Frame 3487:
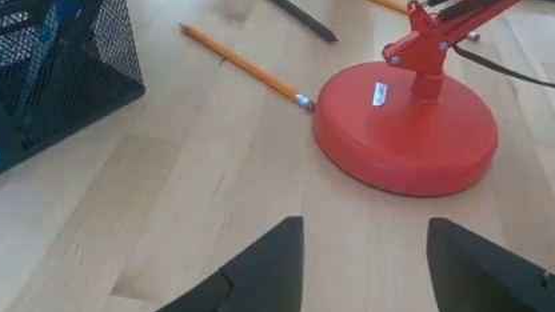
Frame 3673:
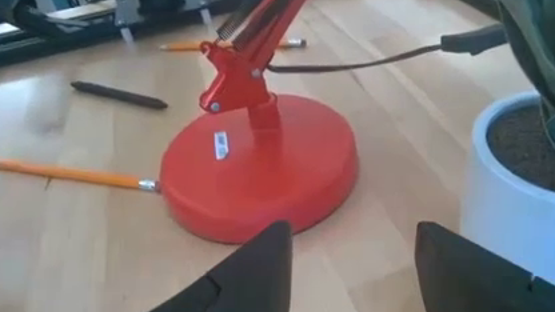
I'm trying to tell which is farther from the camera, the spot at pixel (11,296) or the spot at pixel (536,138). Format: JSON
{"estimate": "spot at pixel (11,296)"}
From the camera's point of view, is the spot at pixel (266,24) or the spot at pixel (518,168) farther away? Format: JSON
{"estimate": "spot at pixel (266,24)"}
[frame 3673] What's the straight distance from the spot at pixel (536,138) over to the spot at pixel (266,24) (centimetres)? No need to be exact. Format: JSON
{"estimate_cm": 18}
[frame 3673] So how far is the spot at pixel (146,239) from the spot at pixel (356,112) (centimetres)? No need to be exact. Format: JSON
{"estimate_cm": 20}
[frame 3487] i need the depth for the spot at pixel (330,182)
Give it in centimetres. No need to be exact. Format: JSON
{"estimate_cm": 31}
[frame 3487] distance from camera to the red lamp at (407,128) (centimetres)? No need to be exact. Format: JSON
{"estimate_cm": 32}
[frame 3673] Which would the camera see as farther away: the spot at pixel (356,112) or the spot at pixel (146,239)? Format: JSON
{"estimate": "spot at pixel (356,112)"}
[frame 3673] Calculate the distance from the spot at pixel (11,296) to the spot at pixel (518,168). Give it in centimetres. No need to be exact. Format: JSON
{"estimate_cm": 31}
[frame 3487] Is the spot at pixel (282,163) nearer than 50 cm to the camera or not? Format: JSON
{"estimate": true}
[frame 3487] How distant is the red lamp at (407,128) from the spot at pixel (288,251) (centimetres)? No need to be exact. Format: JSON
{"estimate_cm": 25}
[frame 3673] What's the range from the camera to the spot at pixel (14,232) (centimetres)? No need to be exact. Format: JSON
{"estimate_cm": 34}
